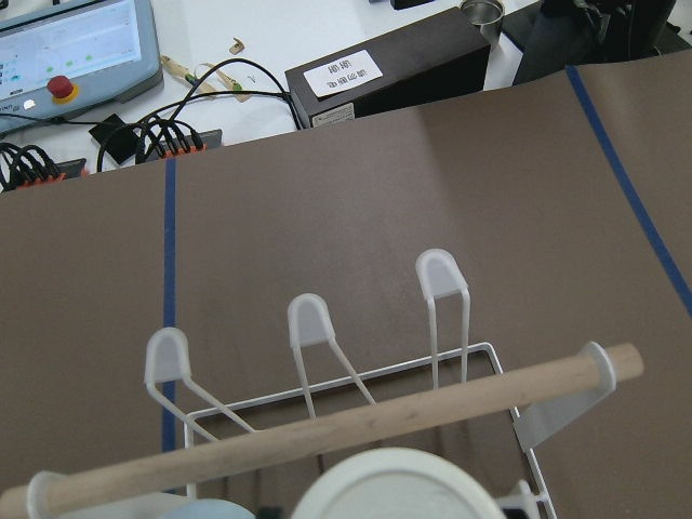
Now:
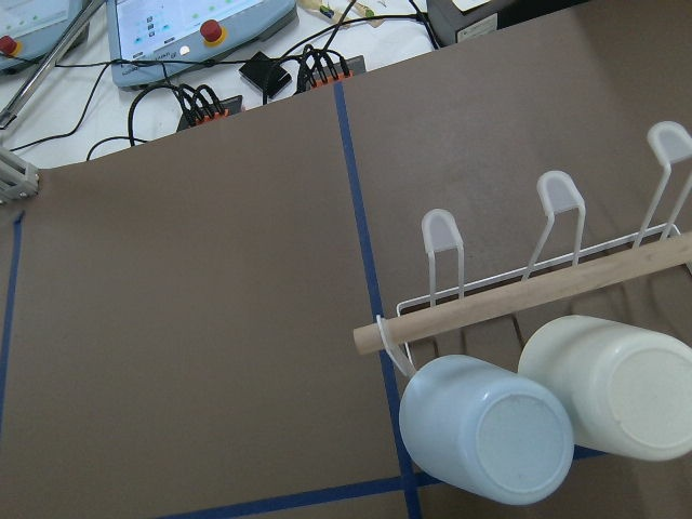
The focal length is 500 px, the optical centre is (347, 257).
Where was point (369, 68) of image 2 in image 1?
[226, 143]
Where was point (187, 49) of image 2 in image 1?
[32, 103]
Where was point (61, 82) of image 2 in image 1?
out of view
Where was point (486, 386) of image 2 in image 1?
out of view
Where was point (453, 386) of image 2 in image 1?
out of view
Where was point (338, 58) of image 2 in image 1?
[189, 131]
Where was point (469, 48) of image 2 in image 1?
[312, 135]
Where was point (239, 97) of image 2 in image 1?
[82, 161]
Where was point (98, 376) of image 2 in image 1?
out of view
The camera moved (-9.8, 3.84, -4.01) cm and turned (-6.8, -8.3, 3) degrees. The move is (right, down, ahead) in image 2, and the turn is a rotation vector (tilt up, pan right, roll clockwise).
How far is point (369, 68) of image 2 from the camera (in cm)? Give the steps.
Match in image 1: (226, 143)
Lens distortion: small
With the camera's turn undone = (226, 143) rotated by (6.8, 8.3, -3) degrees = (291, 87)
Disparity in x = 291 - 369 = -78 px
Pixels from centre = 291 - 347 = -56 px
Depth = (focal length × move right - pixels from centre × move ahead) / disparity = (500 × (-9.8) - (-56) × (-4.01)) / (-78) = (-4900 - 224.56) / (-78) = -5124.56 / (-78) = 65.7 cm
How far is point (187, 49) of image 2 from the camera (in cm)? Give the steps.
Match in image 1: (32, 103)
Lens distortion: small
With the camera's turn undone = (32, 103) rotated by (6.8, 8.3, -3) degrees = (106, 65)
Disparity in x = 106 - 187 = -81 px
Pixels from centre = 106 - 347 = -241 px
Depth = (focal length × move right - pixels from centre × move ahead) / disparity = (500 × (-9.8) - (-241) × (-4.01)) / (-81) = (-4900 - 966.41) / (-81) = -5866.41 / (-81) = 72.4 cm
